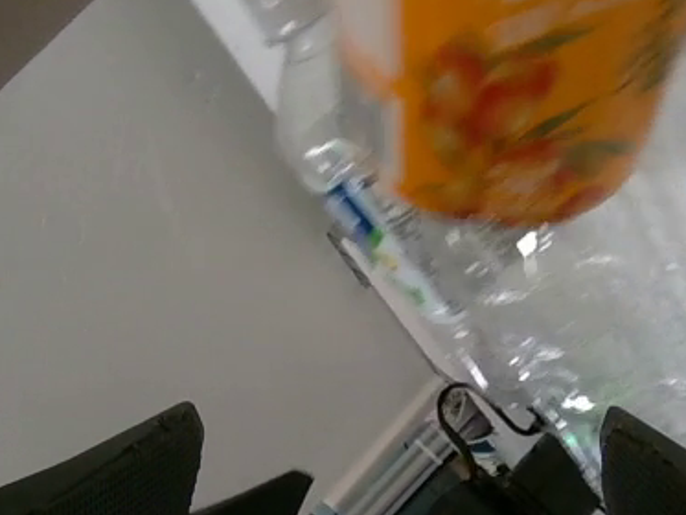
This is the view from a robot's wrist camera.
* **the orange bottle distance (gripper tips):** 81 mm
